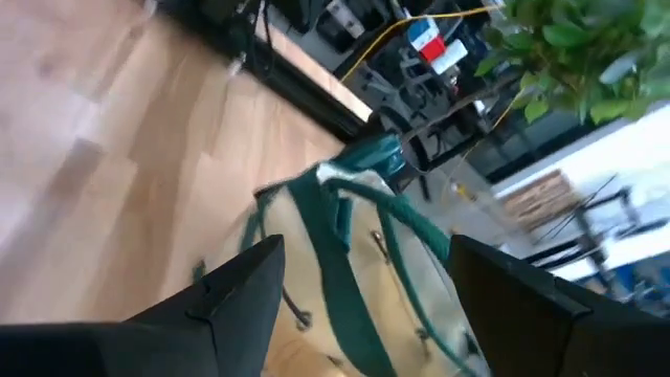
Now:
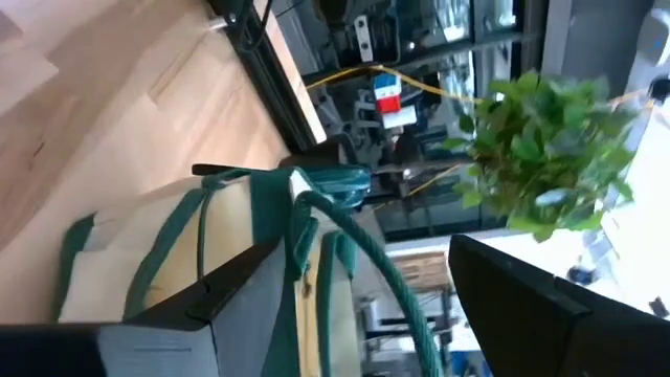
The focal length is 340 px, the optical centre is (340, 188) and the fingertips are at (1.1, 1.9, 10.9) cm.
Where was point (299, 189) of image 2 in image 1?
[324, 179]
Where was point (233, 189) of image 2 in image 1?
[280, 199]
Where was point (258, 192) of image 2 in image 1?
[297, 194]
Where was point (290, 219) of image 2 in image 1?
[324, 205]
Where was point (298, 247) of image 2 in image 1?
[337, 225]
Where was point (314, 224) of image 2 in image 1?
[347, 203]
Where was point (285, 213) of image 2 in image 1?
[319, 202]
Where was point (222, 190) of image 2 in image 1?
[272, 203]
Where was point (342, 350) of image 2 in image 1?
[434, 300]
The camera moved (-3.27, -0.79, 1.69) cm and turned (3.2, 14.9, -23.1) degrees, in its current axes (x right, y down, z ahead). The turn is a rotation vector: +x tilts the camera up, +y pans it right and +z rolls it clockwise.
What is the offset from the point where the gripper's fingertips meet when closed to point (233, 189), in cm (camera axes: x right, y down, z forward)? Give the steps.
Same point in image 1: (280, 199)
Lens distortion: small
Corrected for the turn = (280, 199) rotated by (-3.2, -14.9, 23.1) degrees = (181, 174)
Shift in x = 181 - 233 = -52 px
Pixels from centre = 181 - 340 = -159 px
Depth = (focal length * move right - pixels from centre * move ahead) / shift = (340 * (-3.27) - (-159) * 1.69) / (-52) = (-1111.8 - (-268.71)) / (-52) = -843.09 / (-52) = 16.2 cm
Right of the camera = (x - centre x) * depth / focal length = (233 - 340) * 16.2 / 340 = -5.1 cm
Down from the camera = (y - centre y) * depth / focal length = (189 - 188) * 16.2 / 340 = 0.0 cm
Offset = (right, down, depth) - fingertips = (-5.1, 0.0, 16.2) - (1.1, 1.9, 10.9) = (-6.2, -1.9, 5.3) cm
Between the fingers? no
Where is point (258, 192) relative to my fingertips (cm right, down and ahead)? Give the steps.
Same point in image 1: (297, 194)
Lens distortion: small
Corrected for the turn = (297, 194) rotated by (-3.2, -14.9, 23.1) degrees = (202, 177)
Shift in x = 202 - 258 = -56 px
Pixels from centre = 202 - 340 = -138 px
Depth = (focal length * move right - pixels from centre * move ahead) / shift = (340 * (-3.27) - (-138) * 1.69) / (-56) = (-1111.8 - (-233.22)) / (-56) = -878.58 / (-56) = 15.7 cm
Right of the camera = (x - centre x) * depth / focal length = (258 - 340) * 15.7 / 340 = -3.8 cm
Down from the camera = (y - centre y) * depth / focal length = (192 - 188) * 15.7 / 340 = 0.2 cm
Offset = (right, down, depth) - fingertips = (-3.8, 0.2, 15.7) - (1.1, 1.9, 10.9) = (-4.9, -1.7, 4.8) cm
Between the fingers? no
